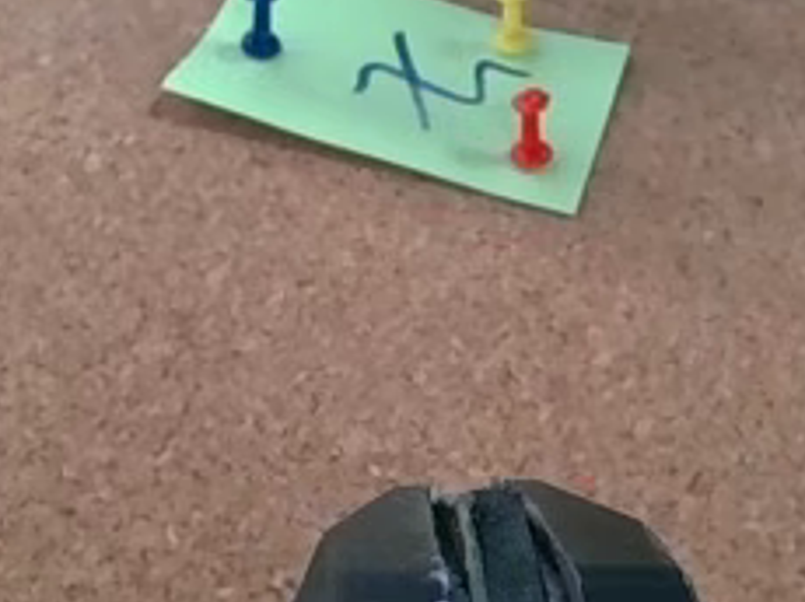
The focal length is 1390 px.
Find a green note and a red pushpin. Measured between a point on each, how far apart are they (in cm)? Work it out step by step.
Green note: pixel (386, 71), depth: about 25.4 cm
Red pushpin: pixel (533, 155), depth: about 23.9 cm
Offset across the image: about 3.1 cm
Depth offset = 25.4 - 23.9 = 1.5 cm
Distance = sqrt(offset across the image^2 + depth offset^2) = sqrt(3.1^2 + 1.5^2) = 3.4 cm
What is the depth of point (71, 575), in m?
0.182
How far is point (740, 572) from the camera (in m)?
0.189
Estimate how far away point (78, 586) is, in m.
0.181
